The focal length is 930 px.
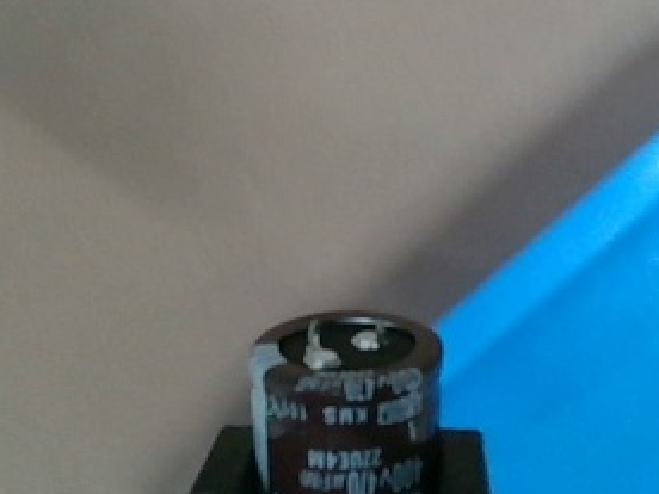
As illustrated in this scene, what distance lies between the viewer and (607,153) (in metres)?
0.265

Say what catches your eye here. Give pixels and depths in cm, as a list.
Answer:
- electrolytic capacitor (349,478): 13.8 cm

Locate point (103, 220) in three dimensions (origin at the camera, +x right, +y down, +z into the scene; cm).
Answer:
(-6.7, -0.8, 28.4)

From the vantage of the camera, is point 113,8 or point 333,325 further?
point 113,8

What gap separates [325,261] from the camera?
284 mm

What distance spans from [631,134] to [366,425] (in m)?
0.163

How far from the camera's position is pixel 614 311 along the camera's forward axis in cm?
27.8

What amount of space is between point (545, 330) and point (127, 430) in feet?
0.451

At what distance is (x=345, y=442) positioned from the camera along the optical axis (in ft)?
0.444

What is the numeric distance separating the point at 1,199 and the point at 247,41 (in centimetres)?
8.9

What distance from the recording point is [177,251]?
0.286 metres

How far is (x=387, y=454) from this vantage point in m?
0.138

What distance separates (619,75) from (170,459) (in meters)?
0.187

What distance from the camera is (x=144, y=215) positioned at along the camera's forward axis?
0.926 feet

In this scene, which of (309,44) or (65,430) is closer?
(309,44)

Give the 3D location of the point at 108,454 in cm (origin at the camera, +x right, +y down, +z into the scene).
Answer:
(-7.1, 6.7, 31.3)

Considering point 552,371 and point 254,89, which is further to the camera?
point 552,371

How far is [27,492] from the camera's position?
321 millimetres
